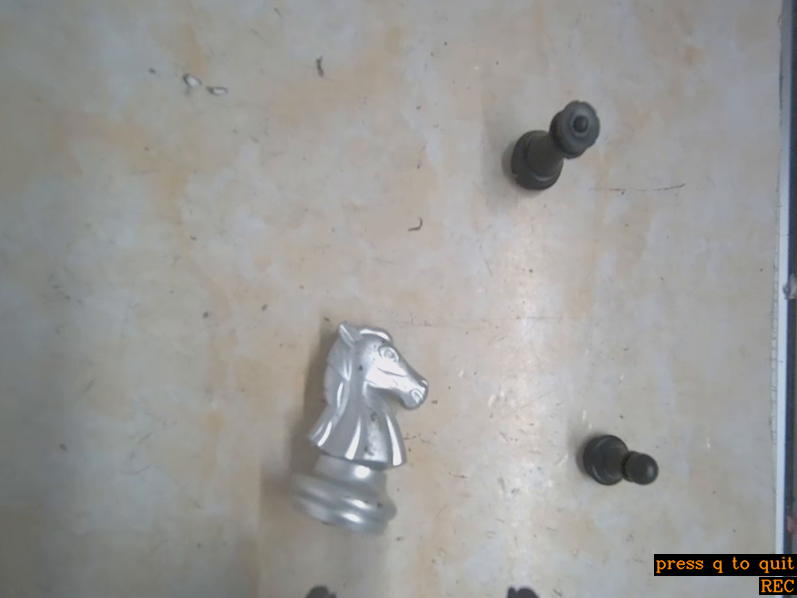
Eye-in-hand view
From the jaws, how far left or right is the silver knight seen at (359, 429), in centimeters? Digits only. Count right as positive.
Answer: -1.2
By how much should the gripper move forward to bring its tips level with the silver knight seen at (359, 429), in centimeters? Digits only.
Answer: 3.0
